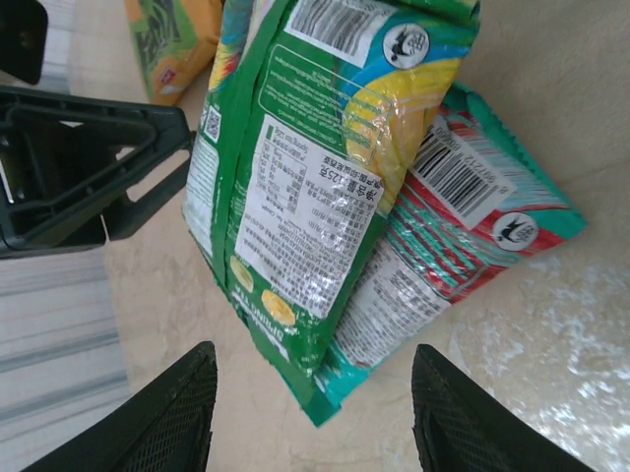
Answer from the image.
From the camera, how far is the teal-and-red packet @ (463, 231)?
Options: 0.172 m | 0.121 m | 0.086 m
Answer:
0.121 m
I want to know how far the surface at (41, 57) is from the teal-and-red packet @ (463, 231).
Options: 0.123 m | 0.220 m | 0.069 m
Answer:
0.220 m
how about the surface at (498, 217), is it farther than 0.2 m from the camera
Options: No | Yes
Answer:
No
